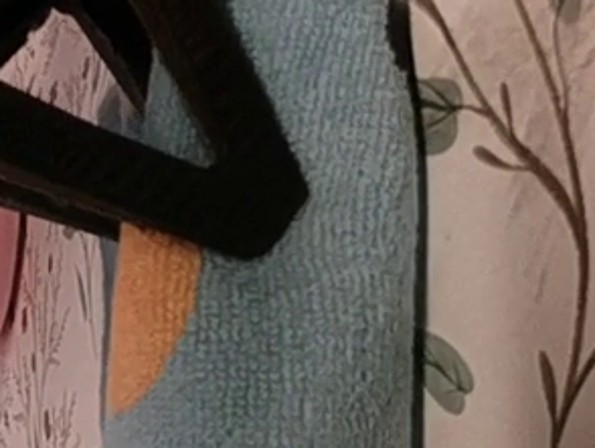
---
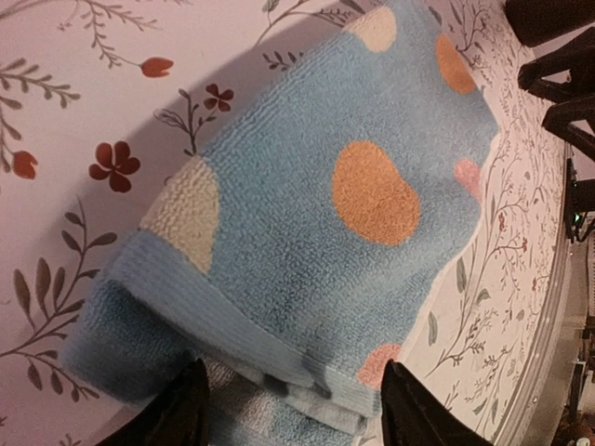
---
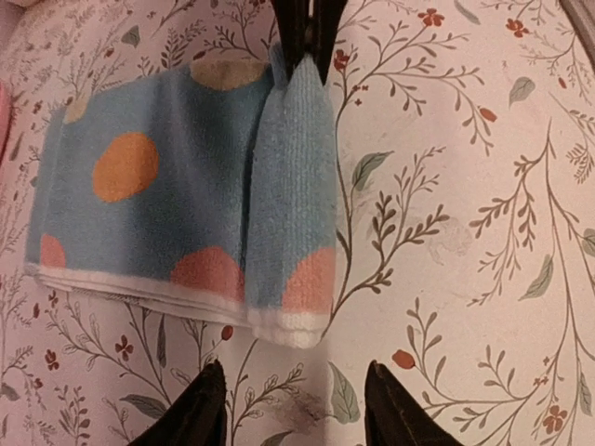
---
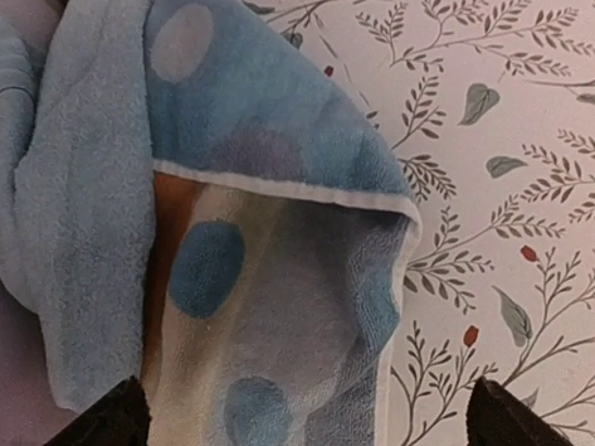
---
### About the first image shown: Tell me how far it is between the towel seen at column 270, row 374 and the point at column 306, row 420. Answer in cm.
0.8 cm

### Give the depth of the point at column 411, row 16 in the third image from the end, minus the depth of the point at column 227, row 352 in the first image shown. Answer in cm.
5.6 cm

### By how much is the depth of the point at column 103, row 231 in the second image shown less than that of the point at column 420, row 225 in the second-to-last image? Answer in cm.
5.3 cm

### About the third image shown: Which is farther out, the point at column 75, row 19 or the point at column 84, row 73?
the point at column 75, row 19

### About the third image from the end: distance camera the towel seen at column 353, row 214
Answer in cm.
11.5 cm

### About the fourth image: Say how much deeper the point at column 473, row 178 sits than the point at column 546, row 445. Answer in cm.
14.5 cm

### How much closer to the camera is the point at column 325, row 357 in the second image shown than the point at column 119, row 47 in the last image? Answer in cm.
10.7 cm

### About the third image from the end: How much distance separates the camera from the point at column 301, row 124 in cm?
10.2 cm

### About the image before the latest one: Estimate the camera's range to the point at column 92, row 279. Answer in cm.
15.7 cm

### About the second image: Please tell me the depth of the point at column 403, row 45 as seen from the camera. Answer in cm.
14.7 cm

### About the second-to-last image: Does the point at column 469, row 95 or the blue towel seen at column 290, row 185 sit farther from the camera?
the point at column 469, row 95

